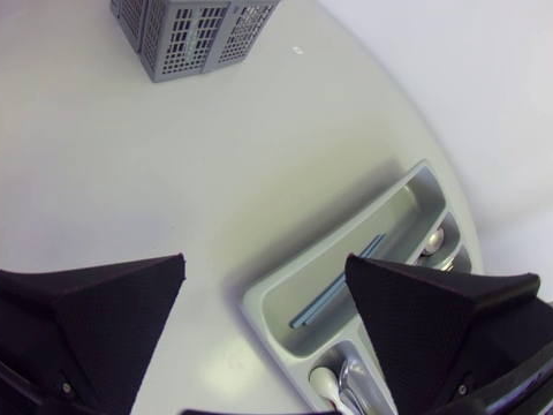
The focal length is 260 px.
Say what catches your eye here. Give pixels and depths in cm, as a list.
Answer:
- tray (290, 293): 25.3 cm

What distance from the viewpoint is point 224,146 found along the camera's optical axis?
27.4 cm

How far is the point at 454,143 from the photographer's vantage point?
0.54 metres

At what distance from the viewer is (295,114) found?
0.34 metres

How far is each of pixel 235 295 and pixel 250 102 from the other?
230 millimetres

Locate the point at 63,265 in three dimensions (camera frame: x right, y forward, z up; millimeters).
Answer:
(-179, 164, -52)

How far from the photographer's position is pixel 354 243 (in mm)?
313

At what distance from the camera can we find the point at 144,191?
220mm

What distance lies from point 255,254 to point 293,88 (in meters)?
0.25

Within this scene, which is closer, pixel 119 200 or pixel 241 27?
pixel 119 200

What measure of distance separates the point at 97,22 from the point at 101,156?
23.8 centimetres

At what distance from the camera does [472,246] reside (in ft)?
1.62

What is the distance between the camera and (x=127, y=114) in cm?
23.2

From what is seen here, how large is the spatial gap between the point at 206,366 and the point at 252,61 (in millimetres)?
385

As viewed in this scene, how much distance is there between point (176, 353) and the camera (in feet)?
0.62

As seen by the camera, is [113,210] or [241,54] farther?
[241,54]

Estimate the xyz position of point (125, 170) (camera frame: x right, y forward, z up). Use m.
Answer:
(-0.143, 0.216, 0.034)

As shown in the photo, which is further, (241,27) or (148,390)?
(241,27)
